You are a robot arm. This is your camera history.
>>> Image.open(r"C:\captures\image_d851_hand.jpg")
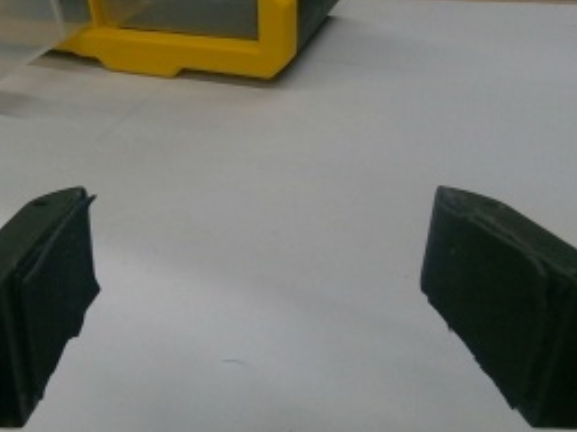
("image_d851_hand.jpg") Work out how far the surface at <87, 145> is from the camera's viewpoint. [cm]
24.5 centimeters
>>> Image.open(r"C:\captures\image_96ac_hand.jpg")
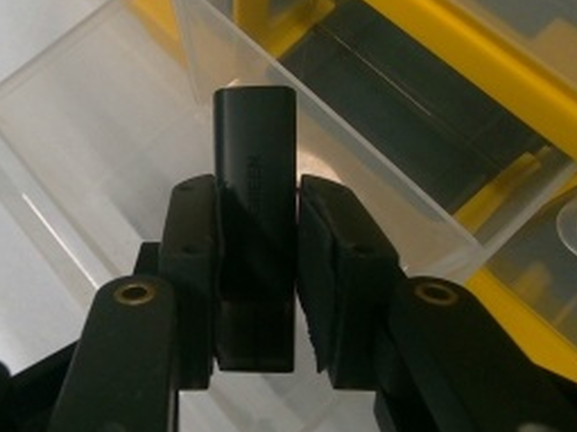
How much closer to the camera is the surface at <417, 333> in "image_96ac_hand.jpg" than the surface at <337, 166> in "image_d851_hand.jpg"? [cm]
16.7 centimeters
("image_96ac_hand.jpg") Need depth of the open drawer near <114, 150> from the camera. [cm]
22.9 centimeters
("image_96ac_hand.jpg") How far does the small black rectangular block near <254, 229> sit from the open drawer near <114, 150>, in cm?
16.1 centimeters
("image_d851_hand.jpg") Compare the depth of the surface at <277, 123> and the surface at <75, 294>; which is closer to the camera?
the surface at <75, 294>
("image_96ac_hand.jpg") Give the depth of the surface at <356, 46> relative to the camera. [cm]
23.4 centimeters
